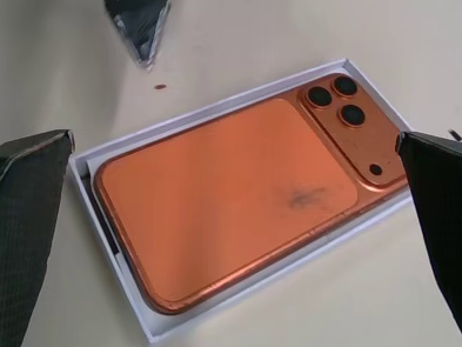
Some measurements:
1. Does the orange phone have a width larger than 200 mm?
Options: No | Yes
No
2. The orange phone at (209, 202) from the shallow white box at (158, 326), distance?
Options: 62 mm | 30 mm | 263 mm | 128 mm
62 mm
3. Figure out whether the shallow white box or the orange phone is nearer the camera.
Options: the shallow white box | the orange phone
the shallow white box
